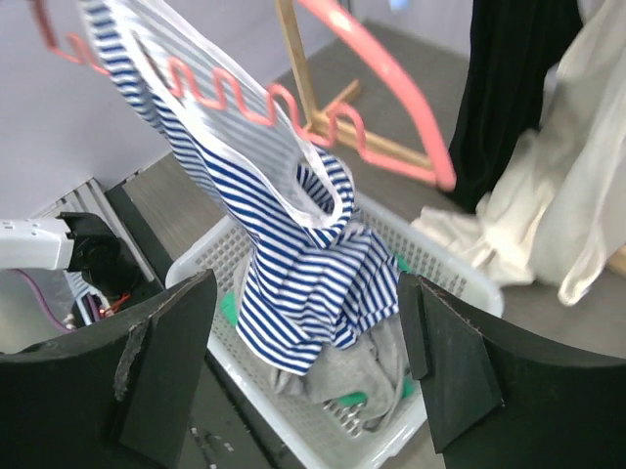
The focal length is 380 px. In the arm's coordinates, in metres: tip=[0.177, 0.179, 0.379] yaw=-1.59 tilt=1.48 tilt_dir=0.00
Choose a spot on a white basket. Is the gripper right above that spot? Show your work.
White basket: at (311, 432)
Where the gripper would land: (376, 415)
Gap right in the image ≈ -0.065 m
Gap up in the image ≈ -0.016 m
Image right, in the arm's axes = (cos(yaw), sin(yaw)) = (cos(-1.59), sin(-1.59)) = (-0.019, -1.000)
Image up, in the arm's axes = (-sin(yaw), cos(yaw)) = (1.000, -0.019)
Move = gap right * image right + gap up * image up = -0.065 * (-0.019, -1.000) + (-0.016) * (1.000, -0.019) = (-0.015, 0.065) m
New position = tip + move = (0.177, 0.179) + (-0.015, 0.065) = (0.162, 0.244) m
Distance to move = sqrt((-0.015)^2 + 0.065^2) = 0.067 m
Lined up (within 0.02 m)? 0.067 >= 0.02, so no
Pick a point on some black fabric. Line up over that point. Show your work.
Black fabric: at (520, 38)
Where the gripper would land: (376, 415)
Gap right in the image ≈ 0.161 m
Gap up in the image ≈ 0.242 m
Image right, in the arm's axes = (cos(yaw), sin(yaw)) = (cos(-1.59), sin(-1.59)) = (-0.019, -1.000)
Image up, in the arm's axes = (-sin(yaw), cos(yaw)) = (1.000, -0.019)
Move = gap right * image right + gap up * image up = 0.161 * (-0.019, -1.000) + 0.242 * (1.000, -0.019) = (0.239, -0.166) m
New position = tip + move = (0.177, 0.179) + (0.239, -0.166) = (0.416, 0.013) m
Distance to move = sqrt(0.239^2 + (-0.166)^2) = 0.291 m
Lined up before the move (within 0.02 m)? 0.291 >= 0.02, so no
